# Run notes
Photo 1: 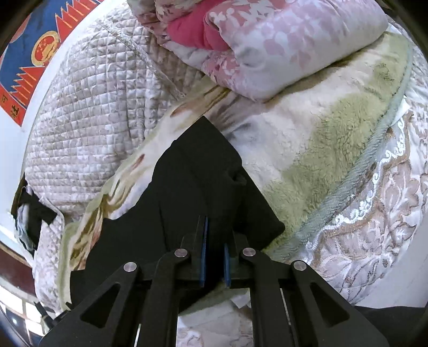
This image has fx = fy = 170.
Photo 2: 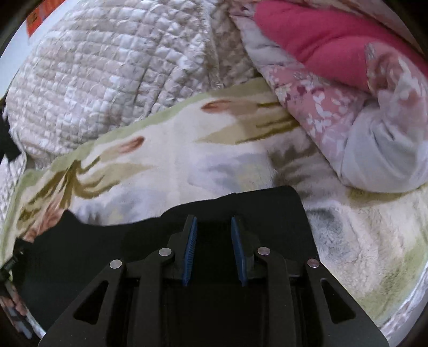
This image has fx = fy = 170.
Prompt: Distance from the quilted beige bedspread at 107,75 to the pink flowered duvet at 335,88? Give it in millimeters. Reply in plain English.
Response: Just about 455 mm.

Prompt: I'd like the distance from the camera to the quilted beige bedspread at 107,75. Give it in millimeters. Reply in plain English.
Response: Roughly 277 mm.

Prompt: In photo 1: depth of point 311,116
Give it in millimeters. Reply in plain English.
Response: Looks like 129 mm.

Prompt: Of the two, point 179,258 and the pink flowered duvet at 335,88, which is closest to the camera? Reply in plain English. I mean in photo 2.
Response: Should be point 179,258.

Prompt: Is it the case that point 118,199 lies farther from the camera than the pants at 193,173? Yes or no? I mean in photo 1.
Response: Yes

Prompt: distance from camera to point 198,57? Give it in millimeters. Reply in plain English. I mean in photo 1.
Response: Roughly 346 mm.

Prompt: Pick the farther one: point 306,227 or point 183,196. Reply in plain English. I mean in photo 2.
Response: That's point 183,196.

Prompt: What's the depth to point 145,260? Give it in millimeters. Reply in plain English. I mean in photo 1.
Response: I'd say 189 mm.

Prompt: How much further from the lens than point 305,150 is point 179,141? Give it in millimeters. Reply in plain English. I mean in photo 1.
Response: My estimate is 82 mm.

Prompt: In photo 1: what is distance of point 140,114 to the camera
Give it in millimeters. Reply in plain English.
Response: 464 mm or so.

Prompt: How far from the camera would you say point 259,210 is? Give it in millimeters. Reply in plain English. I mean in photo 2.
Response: Roughly 129 mm from the viewpoint.

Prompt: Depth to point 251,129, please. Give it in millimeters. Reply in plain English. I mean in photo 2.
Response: About 227 mm.

